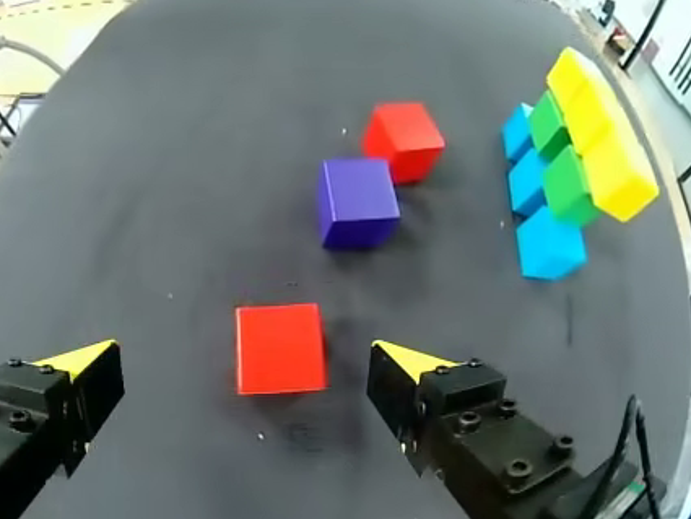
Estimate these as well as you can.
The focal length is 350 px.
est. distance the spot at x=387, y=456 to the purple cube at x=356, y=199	11.1cm
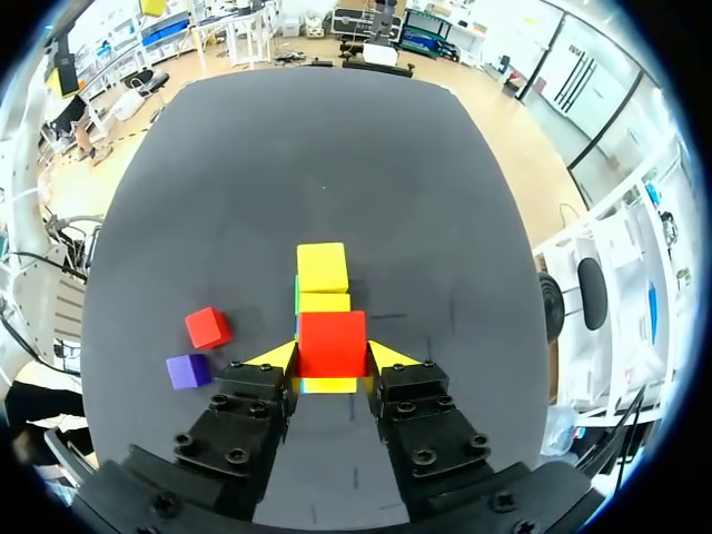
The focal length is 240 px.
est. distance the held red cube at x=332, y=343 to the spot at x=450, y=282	19.3cm
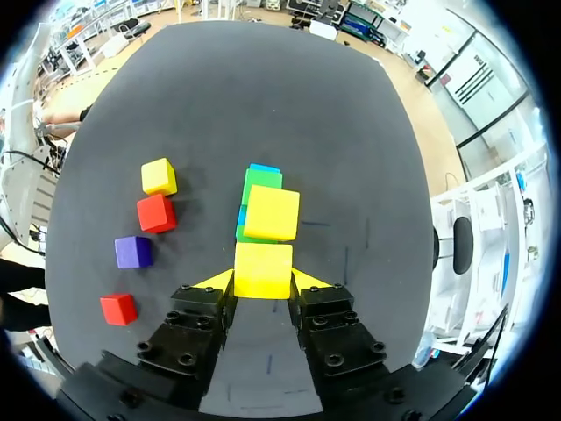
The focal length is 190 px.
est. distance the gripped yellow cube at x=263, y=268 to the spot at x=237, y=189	12.1cm
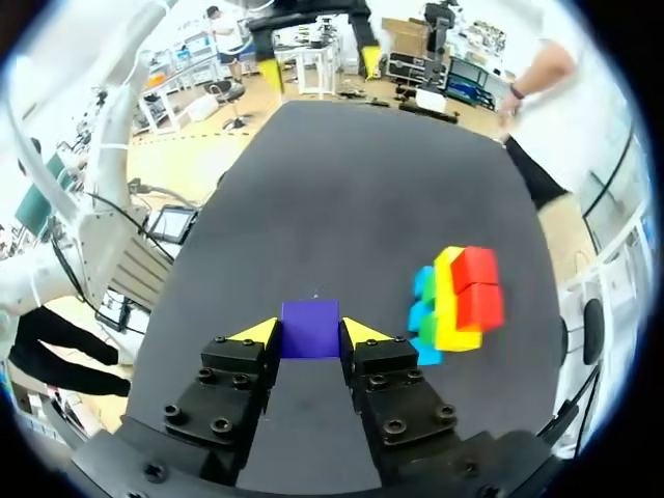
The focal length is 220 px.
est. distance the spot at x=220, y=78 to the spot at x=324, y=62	254.5cm
